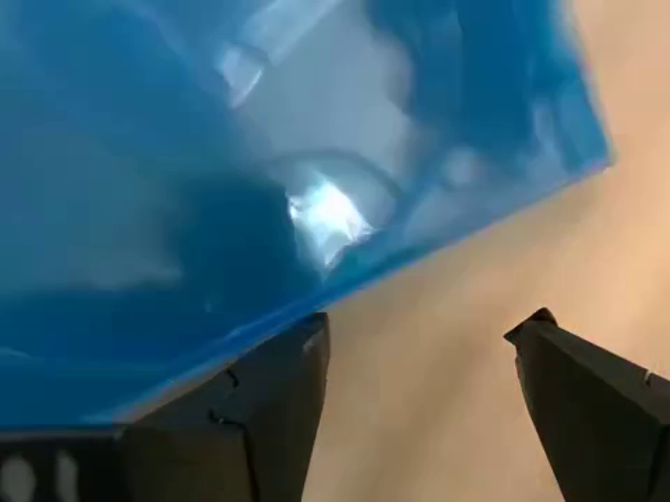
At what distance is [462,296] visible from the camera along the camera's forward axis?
0.13 meters

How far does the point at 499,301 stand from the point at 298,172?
7.1 cm

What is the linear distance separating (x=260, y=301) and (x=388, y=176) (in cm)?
4.7

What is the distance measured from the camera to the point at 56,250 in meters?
0.10

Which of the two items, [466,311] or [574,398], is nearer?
[574,398]

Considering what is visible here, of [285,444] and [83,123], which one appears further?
[83,123]

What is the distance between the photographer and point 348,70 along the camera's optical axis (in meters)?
0.12

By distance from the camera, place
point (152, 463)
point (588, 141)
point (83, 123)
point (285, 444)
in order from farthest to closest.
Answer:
point (588, 141) > point (83, 123) > point (285, 444) > point (152, 463)

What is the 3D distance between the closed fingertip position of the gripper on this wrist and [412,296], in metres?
0.02

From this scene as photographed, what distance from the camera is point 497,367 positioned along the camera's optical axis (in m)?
0.13

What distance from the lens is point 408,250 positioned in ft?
0.41

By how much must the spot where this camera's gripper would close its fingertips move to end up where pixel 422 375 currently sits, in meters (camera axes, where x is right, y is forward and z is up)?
(0.003, 0.020, -0.016)

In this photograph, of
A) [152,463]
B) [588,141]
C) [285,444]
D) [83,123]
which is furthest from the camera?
[588,141]

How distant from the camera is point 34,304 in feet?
0.34

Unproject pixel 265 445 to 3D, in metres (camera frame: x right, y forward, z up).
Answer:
(-0.010, 0.066, -0.028)

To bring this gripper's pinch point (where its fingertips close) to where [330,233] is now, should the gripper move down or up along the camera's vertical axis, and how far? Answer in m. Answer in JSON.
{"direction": "up", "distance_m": 0.025}

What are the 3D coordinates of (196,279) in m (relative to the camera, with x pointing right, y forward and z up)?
(-0.032, 0.111, -0.007)

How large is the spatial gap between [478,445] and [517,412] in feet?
0.06

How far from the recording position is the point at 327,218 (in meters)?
0.12

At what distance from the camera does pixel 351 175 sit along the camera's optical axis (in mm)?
120

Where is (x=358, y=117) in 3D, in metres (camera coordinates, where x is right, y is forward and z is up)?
(0.006, 0.120, 0.035)

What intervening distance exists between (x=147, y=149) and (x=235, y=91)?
2.4 centimetres

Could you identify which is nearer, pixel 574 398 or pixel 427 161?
pixel 574 398

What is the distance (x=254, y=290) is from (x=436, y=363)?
0.184 ft

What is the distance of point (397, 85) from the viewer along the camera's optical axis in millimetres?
122

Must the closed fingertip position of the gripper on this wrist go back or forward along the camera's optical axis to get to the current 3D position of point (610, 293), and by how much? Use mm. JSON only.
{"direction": "forward", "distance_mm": 35}

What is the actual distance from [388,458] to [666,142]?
0.469 feet
